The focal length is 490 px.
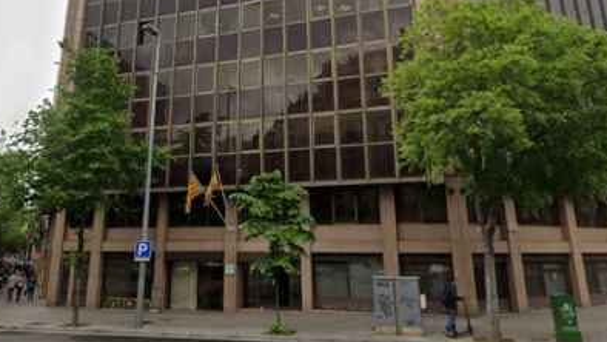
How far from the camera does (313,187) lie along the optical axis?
2581 cm

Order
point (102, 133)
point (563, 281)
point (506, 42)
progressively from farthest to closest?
point (563, 281)
point (102, 133)
point (506, 42)

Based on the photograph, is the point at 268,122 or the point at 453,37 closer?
the point at 453,37

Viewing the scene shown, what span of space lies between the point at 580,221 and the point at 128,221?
26.1 metres

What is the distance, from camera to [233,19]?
95.6 ft

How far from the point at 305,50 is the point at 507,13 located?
12940 millimetres

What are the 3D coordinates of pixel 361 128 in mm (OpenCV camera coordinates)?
(2998, -2211, 25047)

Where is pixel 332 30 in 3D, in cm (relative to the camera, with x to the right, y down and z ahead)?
(159, -785, 2667)

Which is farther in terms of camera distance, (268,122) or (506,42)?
(268,122)

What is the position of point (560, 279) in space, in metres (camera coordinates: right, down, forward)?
(13.73, 5.78, 26.02)

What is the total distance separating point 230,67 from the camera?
28430mm

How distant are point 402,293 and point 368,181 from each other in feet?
26.1

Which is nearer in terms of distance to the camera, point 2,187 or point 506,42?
point 506,42

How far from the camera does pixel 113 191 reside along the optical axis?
23.9 meters

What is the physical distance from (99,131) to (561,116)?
18.1 metres

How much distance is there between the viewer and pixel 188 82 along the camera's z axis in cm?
2916

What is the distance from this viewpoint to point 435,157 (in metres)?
15.9

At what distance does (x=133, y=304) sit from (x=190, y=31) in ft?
53.8

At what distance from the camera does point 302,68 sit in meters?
26.8

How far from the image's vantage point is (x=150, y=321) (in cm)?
2279

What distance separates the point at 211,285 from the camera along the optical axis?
91.1 feet

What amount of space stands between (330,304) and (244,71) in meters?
13.7

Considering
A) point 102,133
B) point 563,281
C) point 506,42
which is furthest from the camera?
point 563,281
